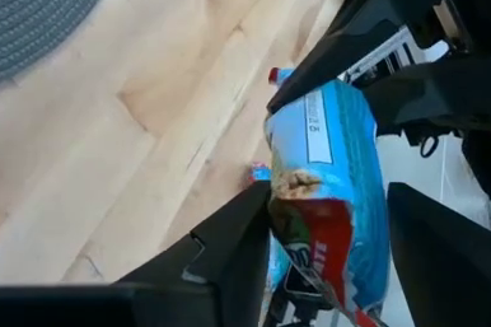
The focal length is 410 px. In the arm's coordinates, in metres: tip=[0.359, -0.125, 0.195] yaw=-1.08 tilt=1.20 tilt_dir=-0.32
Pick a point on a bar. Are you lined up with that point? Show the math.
Bar: pixel (321, 174)
Spot straight below the gripper: (330, 199)
Offset right in the picture ≈ -0.011 m
Offset up in the picture ≈ 0.005 m
Picture right, in the arm's axes = (cos(yaw), sin(yaw)) = (cos(-1.08), sin(-1.08)) = (0.471, -0.882)
Picture up, in the arm's axes = (-sin(yaw), cos(yaw)) = (0.882, 0.471)
Move = offset right × picture right + offset up × picture up = -0.011 × (0.471, -0.882) + 0.005 × (0.882, 0.471) = (-0.001, 0.012) m
Goal = tip + move = (0.359, -0.125) + (-0.001, 0.012) = (0.358, -0.113) m
Length of the move = √((-0.001)² + 0.012²) = 0.012 m
Lined up (within 0.02 m)? 0.012 < 0.02, so yes
